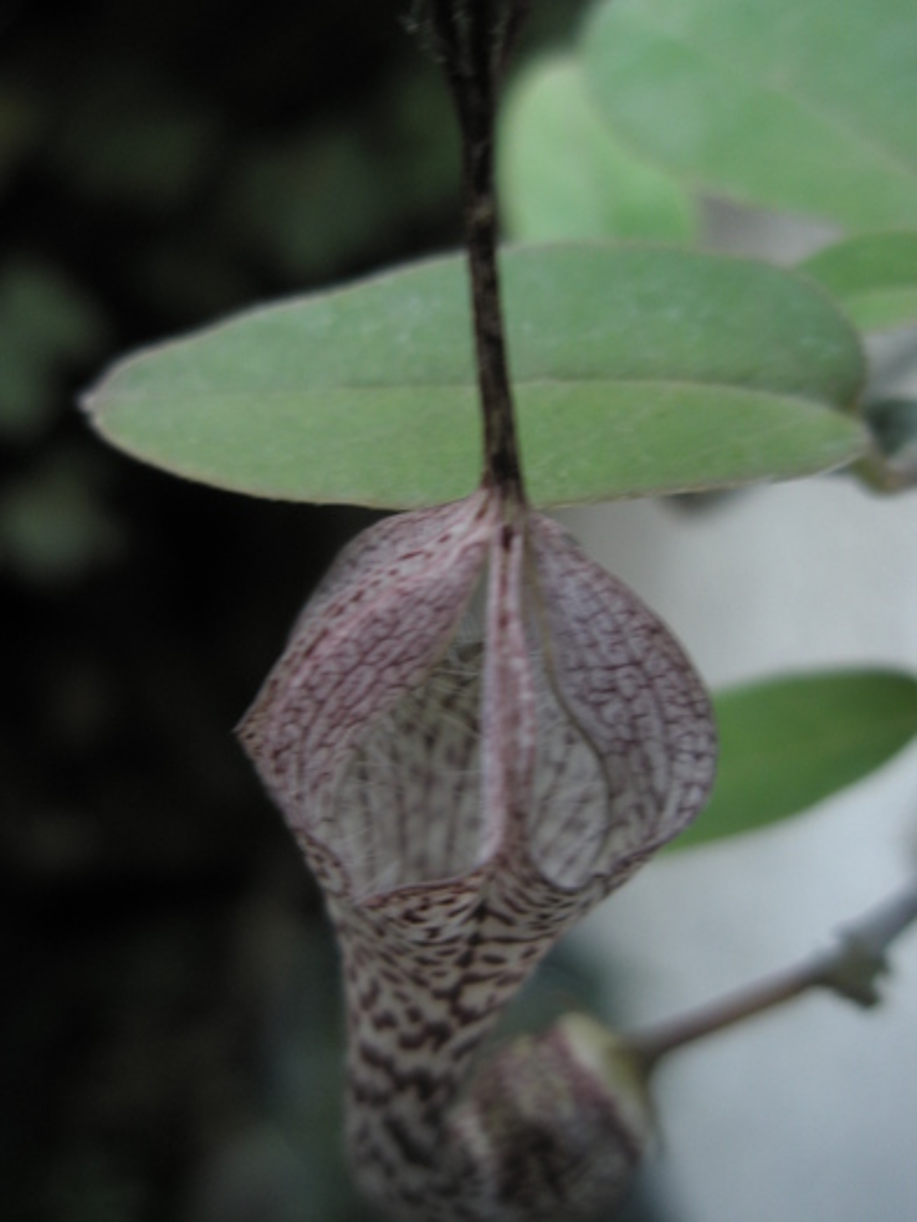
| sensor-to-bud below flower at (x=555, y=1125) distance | 9 centimetres |
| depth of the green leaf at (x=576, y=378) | 8 centimetres |
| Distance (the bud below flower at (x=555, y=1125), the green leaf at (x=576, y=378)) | 3 centimetres |
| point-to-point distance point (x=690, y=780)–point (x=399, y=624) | 1 centimetre |
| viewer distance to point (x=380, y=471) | 8 centimetres |
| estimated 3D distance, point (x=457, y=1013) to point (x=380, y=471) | 2 centimetres |
